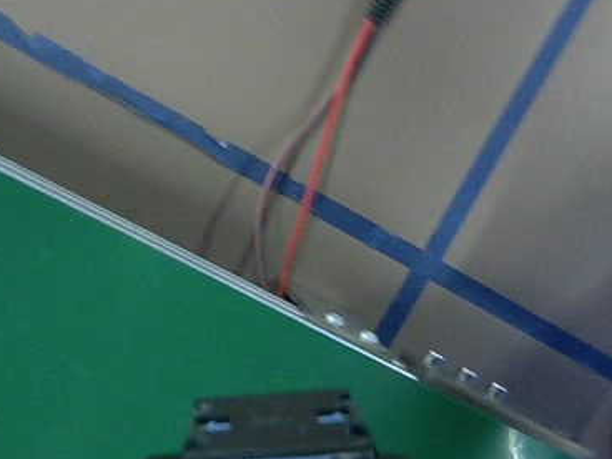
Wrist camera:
Prompt: If you measured straight from the point at (466,55) to the point at (210,87) with a ruler, what would you get? (Unit: cm) Roughly is fine.
Response: 11 cm

Prompt: In this picture, how far from the camera is the point at (408,70)? (Unit: cm) Roughly is fine.
Response: 34 cm

Prompt: How far from the camera would you say the point at (454,143) is? (Unit: cm) Roughly is fine.
Response: 35 cm

Prompt: Which object has the greater depth, the point at (210,87) or the point at (534,316)?
Response: The point at (534,316)

Prompt: Between the point at (207,42) and the point at (408,70), how far is it? (Unit: cm) Roughly is fine.
Response: 9 cm

